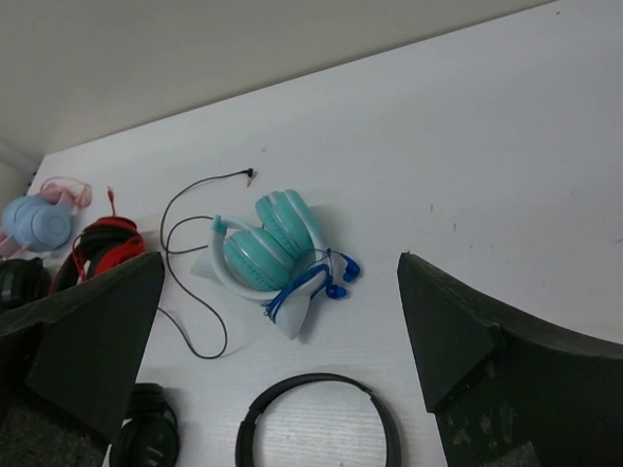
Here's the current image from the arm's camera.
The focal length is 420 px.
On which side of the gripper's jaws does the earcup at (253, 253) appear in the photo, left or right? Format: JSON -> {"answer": "left"}
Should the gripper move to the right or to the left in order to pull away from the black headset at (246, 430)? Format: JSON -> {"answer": "right"}
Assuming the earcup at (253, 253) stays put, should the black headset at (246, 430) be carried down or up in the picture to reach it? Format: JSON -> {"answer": "up"}
